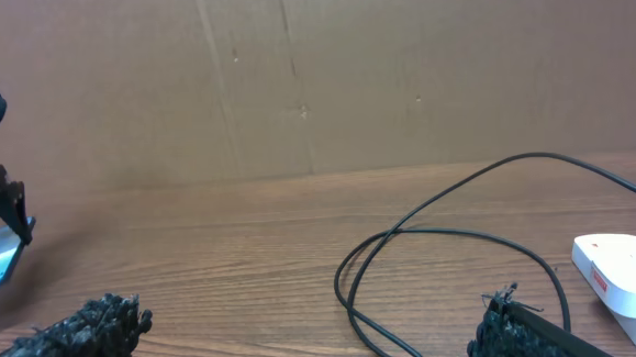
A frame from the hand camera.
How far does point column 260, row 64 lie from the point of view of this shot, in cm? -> The camera is 60.3 cm from point column 260, row 64.
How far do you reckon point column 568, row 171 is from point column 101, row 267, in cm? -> 67.8 cm
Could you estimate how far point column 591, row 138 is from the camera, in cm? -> 54.6 cm or so.
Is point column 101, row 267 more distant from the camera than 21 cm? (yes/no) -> yes
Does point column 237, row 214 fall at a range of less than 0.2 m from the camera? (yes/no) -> no
